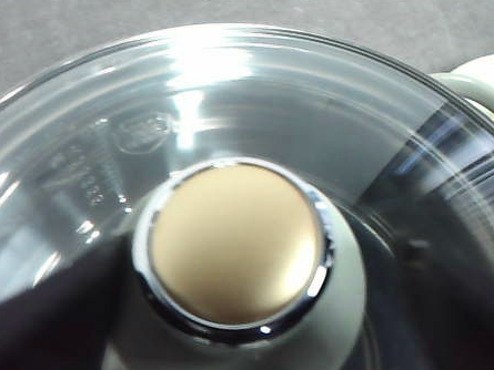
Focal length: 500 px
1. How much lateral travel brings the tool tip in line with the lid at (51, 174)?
8.6 centimeters to the left
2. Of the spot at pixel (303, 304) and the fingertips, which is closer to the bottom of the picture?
the spot at pixel (303, 304)
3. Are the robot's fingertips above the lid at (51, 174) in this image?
no
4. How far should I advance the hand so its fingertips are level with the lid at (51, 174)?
7.3 centimeters
